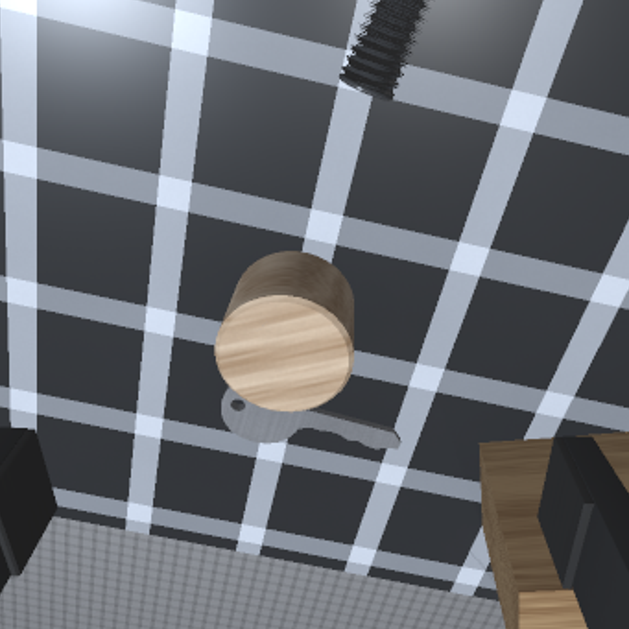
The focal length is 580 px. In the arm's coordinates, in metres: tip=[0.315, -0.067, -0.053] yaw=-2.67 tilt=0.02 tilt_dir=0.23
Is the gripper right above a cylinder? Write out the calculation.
Cylinder: at (288, 332)
Where the gripper would land: (308, 357)
Gap right in the image ≈ -0.002 m
Gap up in the image ≈ 0.022 m
Image right, in the arm's axes = (cos(yaw), sin(yaw)) = (cos(-2.67), sin(-2.67)) = (-0.891, -0.454)
Image up, in the arm's axes = (-sin(yaw), cos(yaw)) = (0.454, -0.891)
Move = gap right × image right + gap up × image up = -0.002 × (-0.891, -0.454) + 0.022 × (0.454, -0.891) = (0.012, -0.019) m
Target = tip + move = (0.315, -0.067) + (0.012, -0.019) = (0.327, -0.086) m
Length of the move = √(0.012² + (-0.019)²) = 0.022 m
Lined up (within 0.02 m)? 0.022 ≥ 0.02, so no
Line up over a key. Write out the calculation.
Key: at (288, 423)
Where the gripper would land: (308, 357)
Gap right in the image ≈ -0.006 m
Gap up in the image ≈ -0.021 m
Image right, in the arm's axes = (cos(yaw), sin(yaw)) = (cos(-2.67), sin(-2.67)) = (-0.891, -0.454)
Image up, in the arm's axes = (-sin(yaw), cos(yaw)) = (0.454, -0.891)
Move = gap right × image right + gap up × image up = -0.006 × (-0.891, -0.454) + (-0.021) × (0.454, -0.891) = (-0.004, 0.021) m
Target = tip + move = (0.315, -0.067) + (-0.004, 0.021) = (0.311, -0.046) m
Length of the move = √((-0.004)² + 0.021²) = 0.021 m
Already lined up (within 0.02 m)? 0.021 ≥ 0.02, so no
